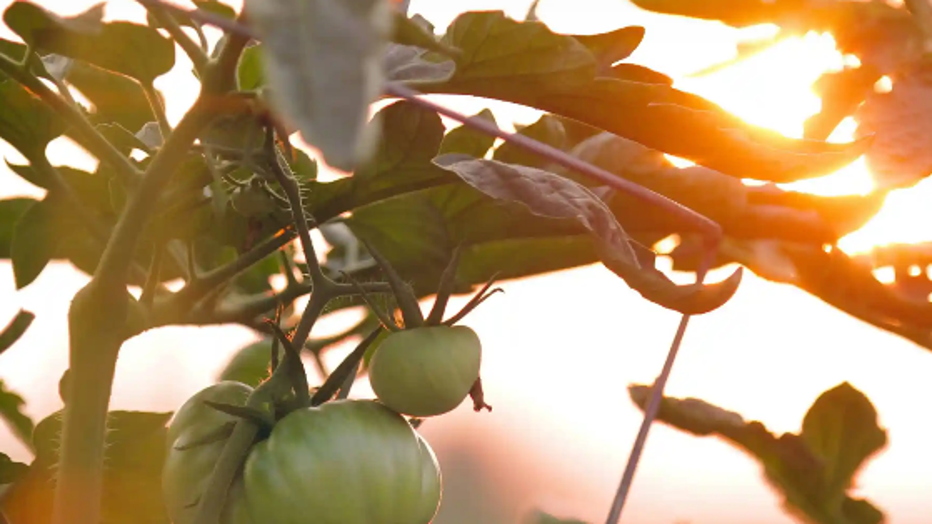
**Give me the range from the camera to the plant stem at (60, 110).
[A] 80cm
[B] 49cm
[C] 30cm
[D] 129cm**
B

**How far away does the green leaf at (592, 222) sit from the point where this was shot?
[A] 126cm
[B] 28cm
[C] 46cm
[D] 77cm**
C

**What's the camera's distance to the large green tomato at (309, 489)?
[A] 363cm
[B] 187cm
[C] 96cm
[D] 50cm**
D

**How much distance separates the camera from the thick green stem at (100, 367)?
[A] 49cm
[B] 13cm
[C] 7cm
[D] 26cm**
A

